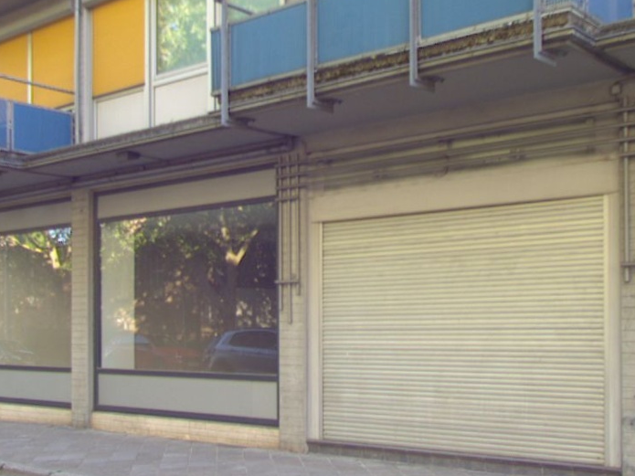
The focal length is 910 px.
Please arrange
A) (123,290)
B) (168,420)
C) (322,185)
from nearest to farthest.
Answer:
1. (322,185)
2. (168,420)
3. (123,290)

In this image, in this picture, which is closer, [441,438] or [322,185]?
[441,438]

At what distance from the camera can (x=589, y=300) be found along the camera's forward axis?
8499 millimetres

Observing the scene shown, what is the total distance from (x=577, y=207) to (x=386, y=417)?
291cm

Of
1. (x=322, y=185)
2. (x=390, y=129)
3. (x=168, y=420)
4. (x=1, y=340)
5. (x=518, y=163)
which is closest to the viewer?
(x=518, y=163)

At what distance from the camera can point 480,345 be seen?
29.9 feet

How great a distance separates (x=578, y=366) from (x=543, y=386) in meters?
0.41

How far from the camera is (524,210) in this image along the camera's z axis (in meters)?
8.97

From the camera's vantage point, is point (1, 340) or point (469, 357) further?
point (1, 340)

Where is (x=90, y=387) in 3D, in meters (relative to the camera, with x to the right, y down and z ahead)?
(-3.26, 2.09, 12.81)

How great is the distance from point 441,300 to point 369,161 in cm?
169

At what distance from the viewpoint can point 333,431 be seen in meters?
10.1

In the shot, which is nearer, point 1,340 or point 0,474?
point 0,474

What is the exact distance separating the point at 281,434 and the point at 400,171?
3281 mm

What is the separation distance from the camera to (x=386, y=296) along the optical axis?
9.87 metres

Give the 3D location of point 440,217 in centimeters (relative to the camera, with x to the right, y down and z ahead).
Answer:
(126, -19, 952)

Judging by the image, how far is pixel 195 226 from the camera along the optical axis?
13.5 metres

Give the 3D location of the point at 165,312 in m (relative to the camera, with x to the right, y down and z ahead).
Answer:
(-3.26, 1.56, 19.32)

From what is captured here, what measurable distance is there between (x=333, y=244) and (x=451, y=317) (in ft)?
5.60

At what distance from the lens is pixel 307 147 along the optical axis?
415 inches

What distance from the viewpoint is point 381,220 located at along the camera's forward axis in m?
9.98

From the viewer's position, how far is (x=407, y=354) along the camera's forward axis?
9.63 metres

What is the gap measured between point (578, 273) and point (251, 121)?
3626 millimetres
